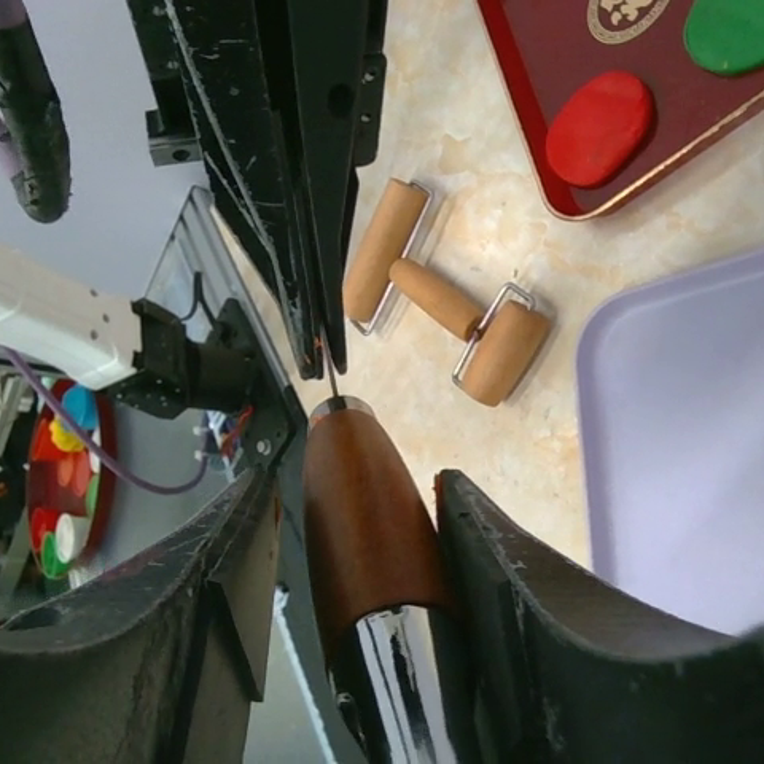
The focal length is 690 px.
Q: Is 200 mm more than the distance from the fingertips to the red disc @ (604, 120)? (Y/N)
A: N.
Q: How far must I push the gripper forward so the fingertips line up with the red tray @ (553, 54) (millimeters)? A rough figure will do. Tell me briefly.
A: 348 mm.
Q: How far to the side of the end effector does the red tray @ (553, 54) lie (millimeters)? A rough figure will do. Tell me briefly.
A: Approximately 116 mm right.
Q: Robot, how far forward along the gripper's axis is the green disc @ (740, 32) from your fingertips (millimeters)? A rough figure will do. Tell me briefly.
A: About 257 mm along the axis.
